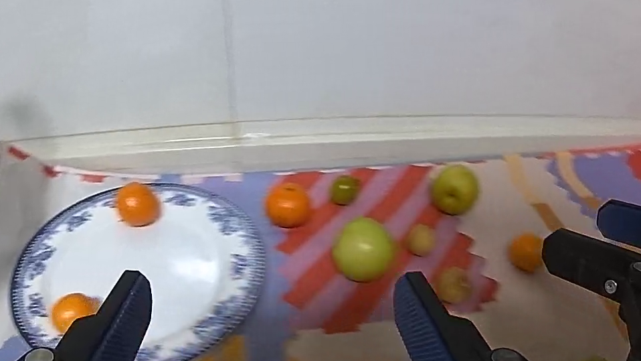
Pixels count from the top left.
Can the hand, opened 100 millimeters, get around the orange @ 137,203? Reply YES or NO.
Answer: YES
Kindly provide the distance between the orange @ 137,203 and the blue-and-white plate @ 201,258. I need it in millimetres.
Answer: 80
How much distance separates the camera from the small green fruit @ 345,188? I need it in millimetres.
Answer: 390
